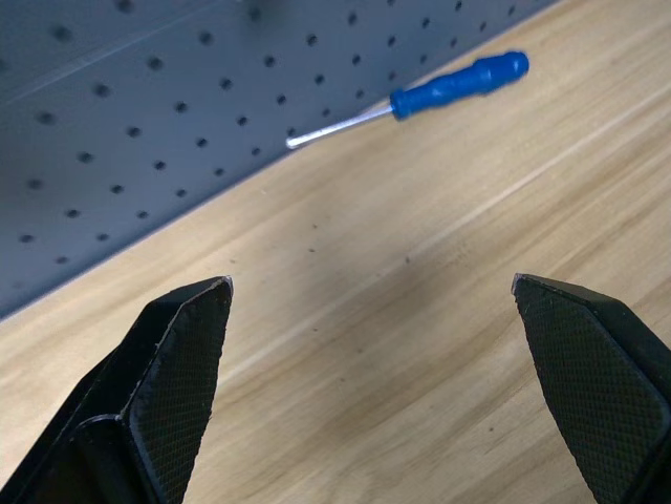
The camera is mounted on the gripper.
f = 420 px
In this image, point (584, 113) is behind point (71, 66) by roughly 8.7 cm.
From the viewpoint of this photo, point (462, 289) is 20.5 cm away.
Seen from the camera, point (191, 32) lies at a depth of 17.0 cm.
